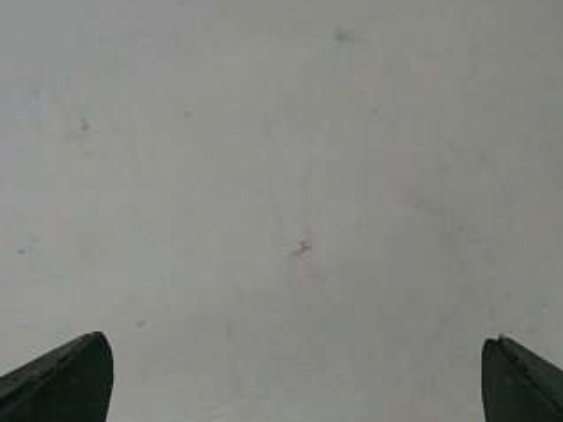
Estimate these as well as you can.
From where this photo was taken, how far away is point (163, 369)? (Unit: meters)
Approximately 0.40 m
Say the depth of point (507, 375). (Unit: meters)
Approximately 0.13 m
From the viewpoint of this shot, is point (468, 11) under 0.4 m away? (yes/no)
No
Looking at this photo, what's the depth of point (71, 316)? (Unit: meters)
Approximately 0.41 m
Work out which of point (41, 29) and point (29, 350) is closer to the camera.
Point (29, 350)
Checking: how far is point (406, 305) from my camera right now? (Unit: meters)
Approximately 0.41 m
